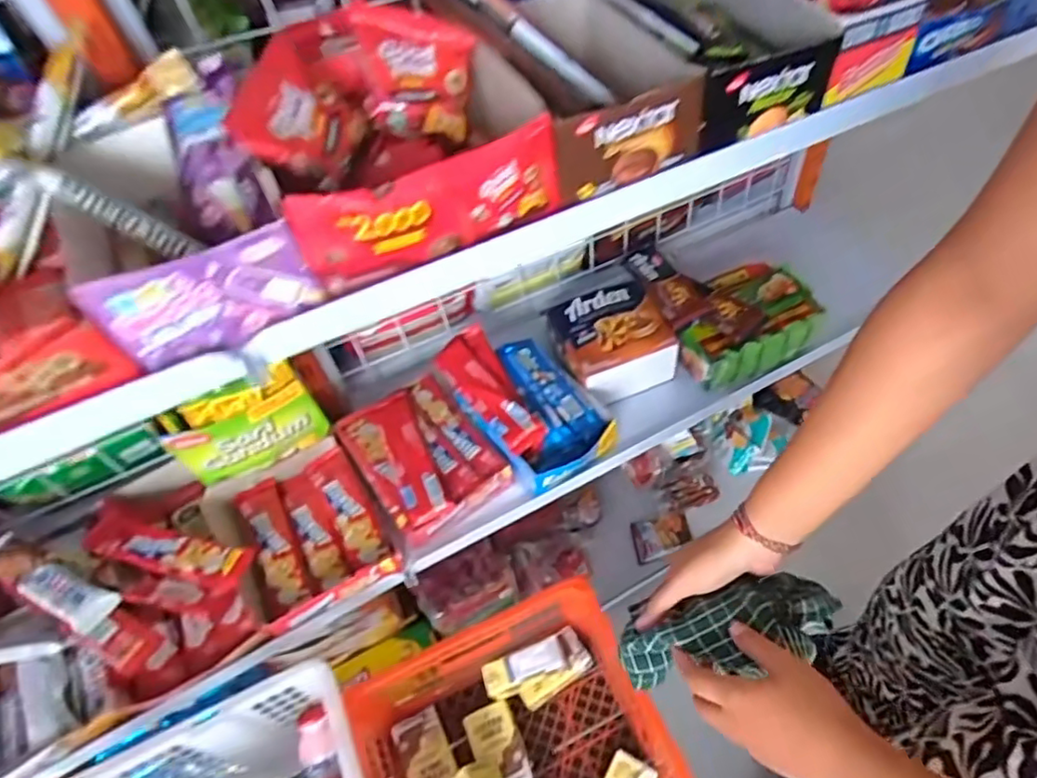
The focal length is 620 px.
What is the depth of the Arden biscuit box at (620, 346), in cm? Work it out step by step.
Edges: (588, 288), (641, 393)
Physical size ≈ 16.4 cm
Size in pixels = √((641 − 588)² + (393 − 288)²) = 118 px
Distance from the camera = focal length × physical size ÷ size in pixels = 620 × 16.4 ÷ 118 = 86.2 cm
